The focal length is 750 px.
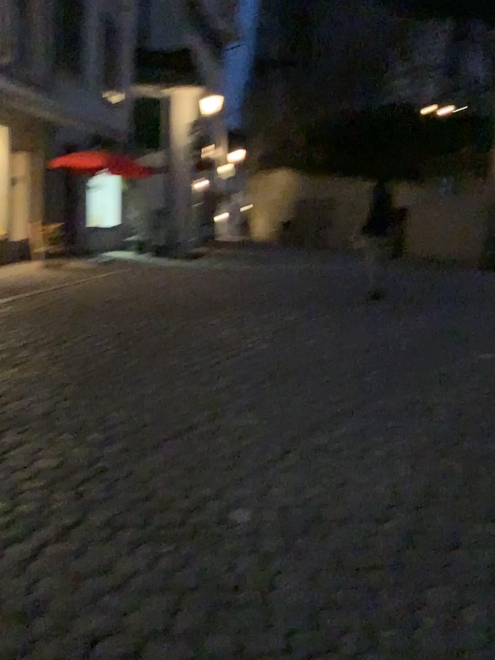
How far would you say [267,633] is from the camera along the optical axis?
217 cm

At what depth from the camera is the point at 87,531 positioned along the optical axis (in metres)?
2.88

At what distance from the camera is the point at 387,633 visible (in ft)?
7.08

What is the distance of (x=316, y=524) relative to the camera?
2.90 metres

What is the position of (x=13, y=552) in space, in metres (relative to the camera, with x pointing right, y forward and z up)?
(-0.86, 2.73, -0.82)

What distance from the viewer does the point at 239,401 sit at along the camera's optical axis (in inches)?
185

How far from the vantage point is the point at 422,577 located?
248cm

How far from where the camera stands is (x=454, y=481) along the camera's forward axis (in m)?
3.31

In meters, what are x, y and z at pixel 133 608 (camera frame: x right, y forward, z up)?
(-0.36, 2.33, -0.88)

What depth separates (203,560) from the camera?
2.64 metres

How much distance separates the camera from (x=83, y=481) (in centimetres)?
339

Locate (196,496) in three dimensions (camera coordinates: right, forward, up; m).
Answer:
(-0.22, 3.20, -0.72)
